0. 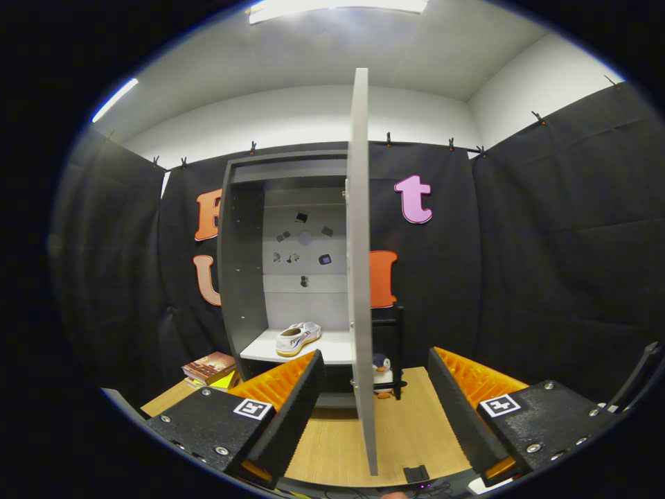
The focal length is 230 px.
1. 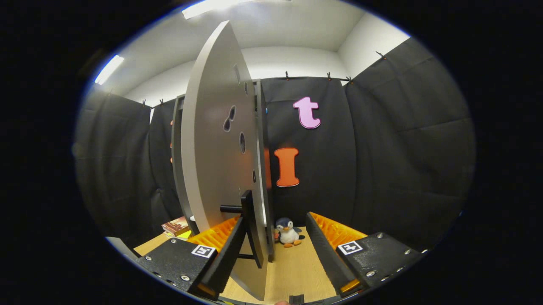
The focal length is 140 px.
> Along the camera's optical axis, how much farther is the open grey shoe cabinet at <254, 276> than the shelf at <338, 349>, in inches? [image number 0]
Roughly 5.8 inches.
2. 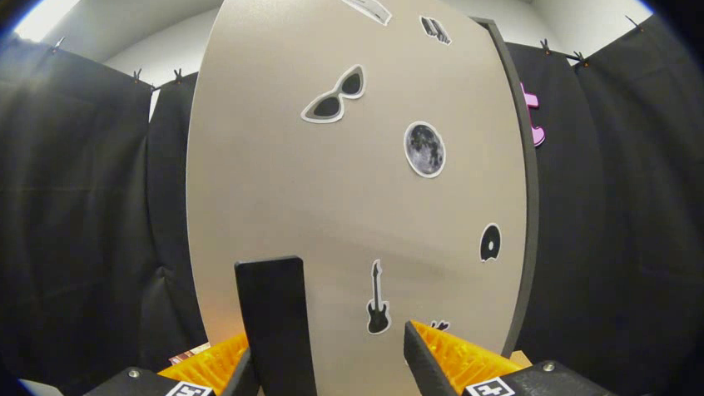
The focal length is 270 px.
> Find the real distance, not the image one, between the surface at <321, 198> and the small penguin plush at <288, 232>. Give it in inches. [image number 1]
Somewhere around 15.9 inches.
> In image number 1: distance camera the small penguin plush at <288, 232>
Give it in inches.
25.1 inches.
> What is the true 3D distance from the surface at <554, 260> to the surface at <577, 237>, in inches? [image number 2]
Just about 5.1 inches.
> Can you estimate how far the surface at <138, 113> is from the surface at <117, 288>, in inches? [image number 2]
I get 32.6 inches.
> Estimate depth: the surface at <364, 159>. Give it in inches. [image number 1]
The surface at <364, 159> sits about 32.7 inches away.
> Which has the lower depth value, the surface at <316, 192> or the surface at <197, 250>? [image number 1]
The surface at <197, 250>, by the look of it.
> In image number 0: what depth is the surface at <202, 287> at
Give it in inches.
That's 41.7 inches.
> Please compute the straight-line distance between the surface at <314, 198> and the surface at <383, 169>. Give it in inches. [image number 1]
They're about 20.8 inches apart.
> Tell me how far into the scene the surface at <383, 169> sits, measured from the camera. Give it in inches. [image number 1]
26.6 inches, roughly.
